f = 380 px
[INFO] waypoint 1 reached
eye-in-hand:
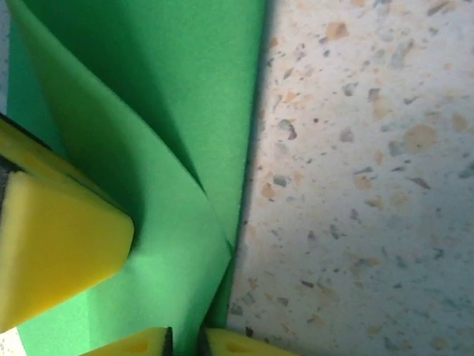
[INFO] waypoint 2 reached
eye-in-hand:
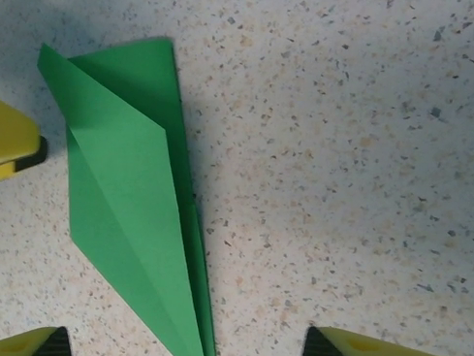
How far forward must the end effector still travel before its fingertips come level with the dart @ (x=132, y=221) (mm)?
108 mm.

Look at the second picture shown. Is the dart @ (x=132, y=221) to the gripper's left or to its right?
Left.

